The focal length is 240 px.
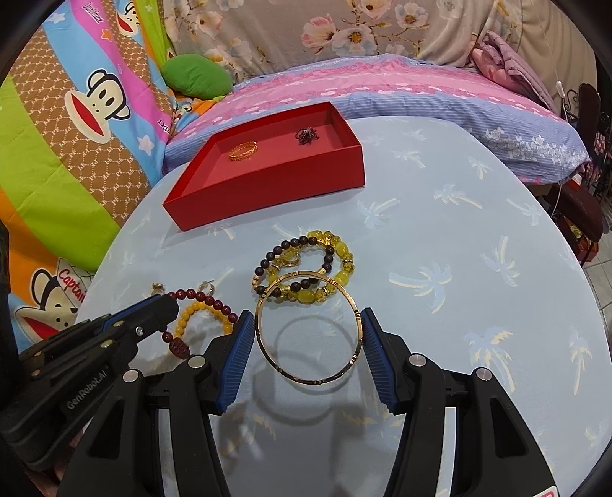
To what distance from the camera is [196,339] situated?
0.582 feet

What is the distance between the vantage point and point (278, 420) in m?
0.13

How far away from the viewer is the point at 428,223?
0.20 metres

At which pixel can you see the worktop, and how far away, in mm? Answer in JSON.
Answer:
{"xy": [439, 237], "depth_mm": 185}

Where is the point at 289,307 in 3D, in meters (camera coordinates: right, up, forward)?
(-0.013, -0.038, 0.179)

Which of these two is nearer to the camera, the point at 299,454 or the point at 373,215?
the point at 299,454

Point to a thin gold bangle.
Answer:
(308, 326)

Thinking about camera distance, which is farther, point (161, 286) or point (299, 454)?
point (161, 286)

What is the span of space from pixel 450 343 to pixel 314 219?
0.548 ft

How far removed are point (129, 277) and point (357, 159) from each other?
0.32 metres

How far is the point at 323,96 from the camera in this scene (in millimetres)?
457

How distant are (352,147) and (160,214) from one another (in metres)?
0.32

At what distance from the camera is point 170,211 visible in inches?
9.99

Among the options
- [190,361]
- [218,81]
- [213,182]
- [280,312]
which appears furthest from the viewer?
[218,81]

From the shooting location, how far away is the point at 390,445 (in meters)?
0.10

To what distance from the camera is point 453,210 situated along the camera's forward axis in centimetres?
19.9

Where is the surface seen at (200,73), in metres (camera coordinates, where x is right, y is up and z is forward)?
(-0.441, 0.757, 0.684)

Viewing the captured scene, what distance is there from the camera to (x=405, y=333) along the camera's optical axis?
0.14 meters

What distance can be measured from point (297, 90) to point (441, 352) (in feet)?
2.32
